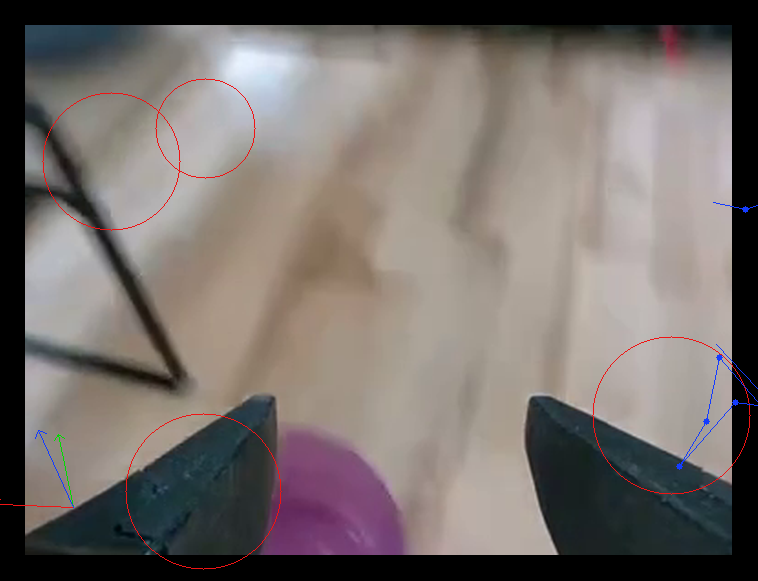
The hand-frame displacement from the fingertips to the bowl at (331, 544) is 0.02 meters left, 0.14 meters down and 0.13 meters forward.
